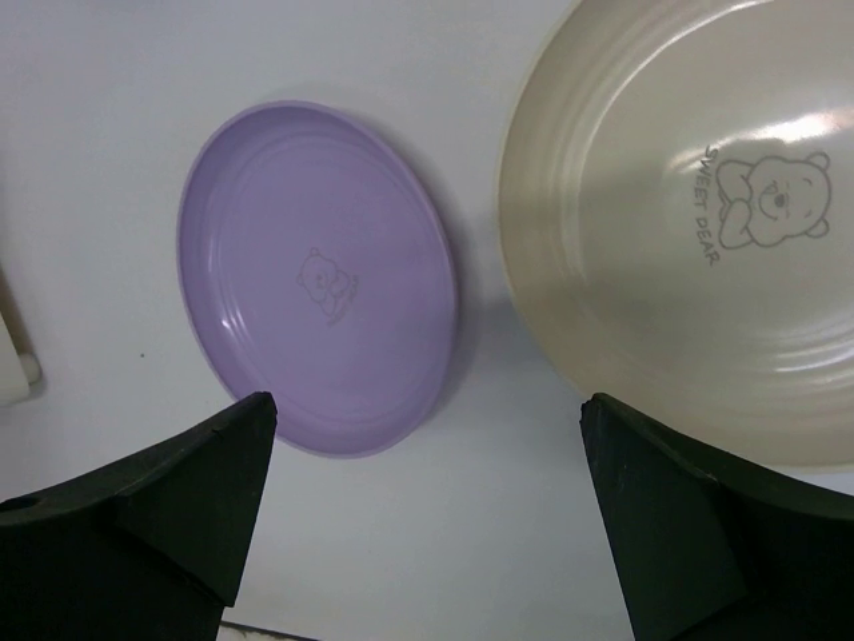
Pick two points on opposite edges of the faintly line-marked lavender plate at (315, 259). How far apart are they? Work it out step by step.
True size ~ 19.5 cm
Edge pixels: (254, 108), (382, 449)
Size in the image = sqrt((382 - 254)**2 + (449 - 108)**2) = 364 px
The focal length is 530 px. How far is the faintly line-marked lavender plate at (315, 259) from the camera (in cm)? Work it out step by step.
Depth = focal length * true size / size in the image = 530 * 19.5 / 364 = 28.4 cm
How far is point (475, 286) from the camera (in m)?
0.265
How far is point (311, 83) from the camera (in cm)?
28.1
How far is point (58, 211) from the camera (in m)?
0.433
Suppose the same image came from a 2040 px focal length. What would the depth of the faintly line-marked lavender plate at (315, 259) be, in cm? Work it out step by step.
Depth = focal length * true size / size in the image = 2040 * 19.5 / 364 = 109.3 cm
